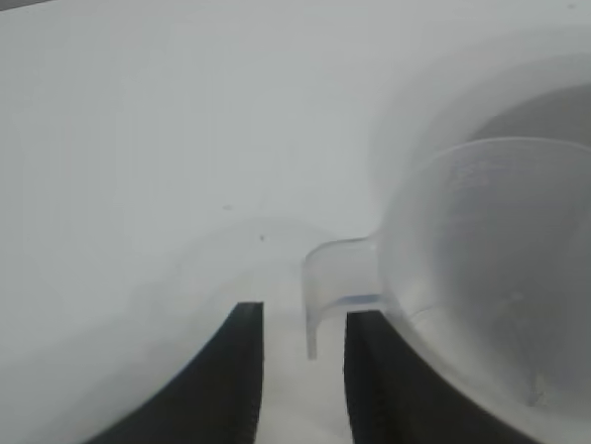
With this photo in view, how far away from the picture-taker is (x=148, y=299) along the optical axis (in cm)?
20.4

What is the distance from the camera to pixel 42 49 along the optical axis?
32.2 centimetres

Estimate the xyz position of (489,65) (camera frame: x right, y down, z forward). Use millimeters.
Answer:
(103, -83, 273)

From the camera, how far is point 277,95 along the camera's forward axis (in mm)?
274

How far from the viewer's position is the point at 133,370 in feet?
0.61

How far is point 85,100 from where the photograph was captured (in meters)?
0.29

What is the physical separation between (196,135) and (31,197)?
3.14 inches

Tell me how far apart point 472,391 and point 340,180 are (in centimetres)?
10.2

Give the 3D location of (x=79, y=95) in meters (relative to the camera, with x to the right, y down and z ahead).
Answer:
(-0.118, -0.069, 0.290)

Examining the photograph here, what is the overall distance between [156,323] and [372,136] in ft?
0.42

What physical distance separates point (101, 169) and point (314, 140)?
0.10 meters

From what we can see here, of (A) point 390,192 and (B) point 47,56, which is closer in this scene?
(A) point 390,192

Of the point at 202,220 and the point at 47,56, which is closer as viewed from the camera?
the point at 202,220

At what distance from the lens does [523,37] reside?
283 mm

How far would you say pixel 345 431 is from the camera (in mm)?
167

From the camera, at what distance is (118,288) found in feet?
0.69

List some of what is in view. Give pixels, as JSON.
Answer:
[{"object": "scoop", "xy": [505, 260]}]
